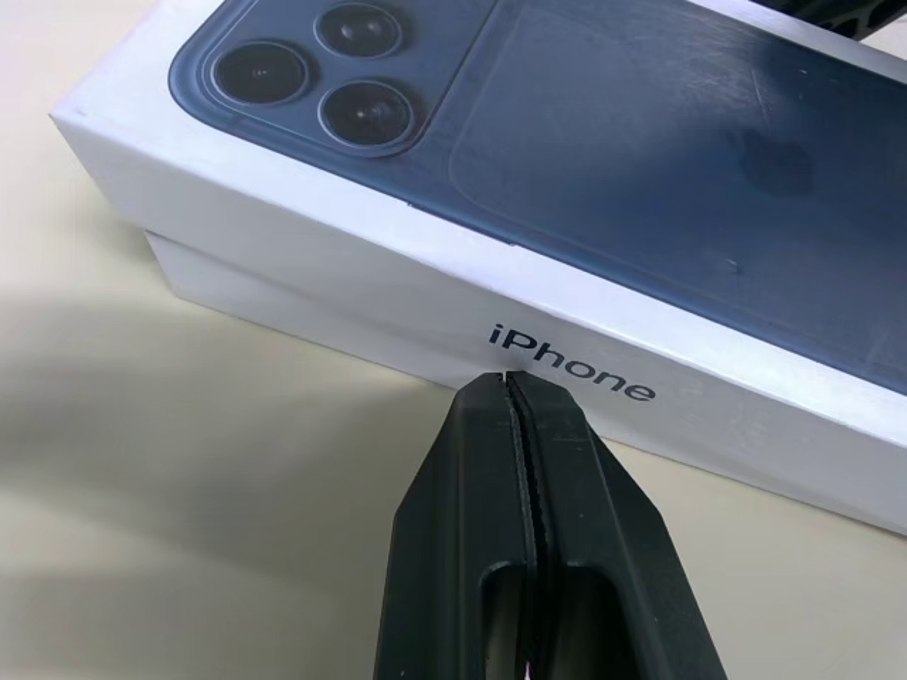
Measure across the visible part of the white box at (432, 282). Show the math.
Actual size ≈ 15.0 cm
Edge pixels: (84, 82), (821, 506)
Size in the image = sqrt((821 - 84)^2 + (506 - 82)^2) = 850 px
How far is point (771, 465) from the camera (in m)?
0.100
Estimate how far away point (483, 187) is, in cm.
8.5
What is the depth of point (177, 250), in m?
0.099
